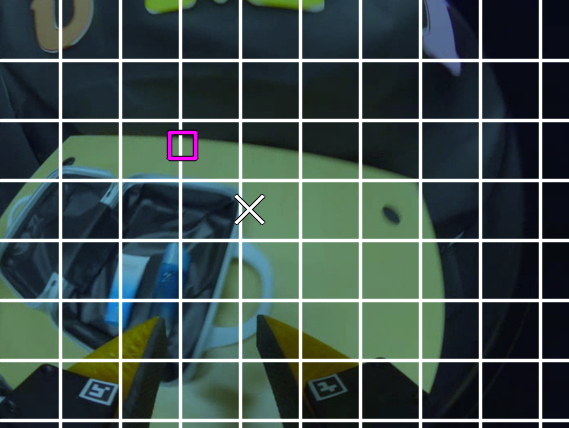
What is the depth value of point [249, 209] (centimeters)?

46.5 cm.

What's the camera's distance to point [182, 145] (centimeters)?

56.3 cm.

